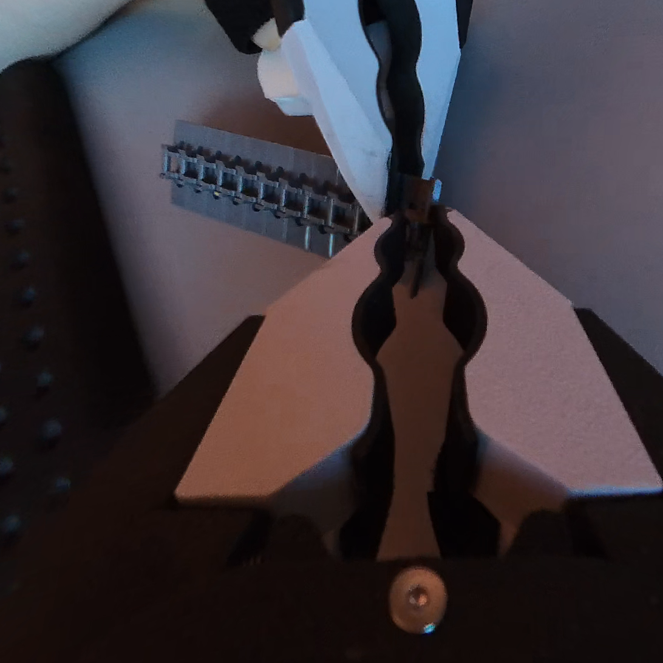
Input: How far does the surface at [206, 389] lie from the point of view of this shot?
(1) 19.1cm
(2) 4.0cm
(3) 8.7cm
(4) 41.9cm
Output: (3) 8.7cm
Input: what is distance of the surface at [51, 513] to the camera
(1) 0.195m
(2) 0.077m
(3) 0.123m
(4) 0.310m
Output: (1) 0.195m
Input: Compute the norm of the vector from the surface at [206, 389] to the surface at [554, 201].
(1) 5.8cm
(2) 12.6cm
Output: (2) 12.6cm
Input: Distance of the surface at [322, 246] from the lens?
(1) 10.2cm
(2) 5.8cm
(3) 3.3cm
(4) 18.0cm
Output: (4) 18.0cm
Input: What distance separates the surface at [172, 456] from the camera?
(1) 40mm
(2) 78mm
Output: (2) 78mm
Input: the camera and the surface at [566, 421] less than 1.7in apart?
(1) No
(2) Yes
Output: (1) No
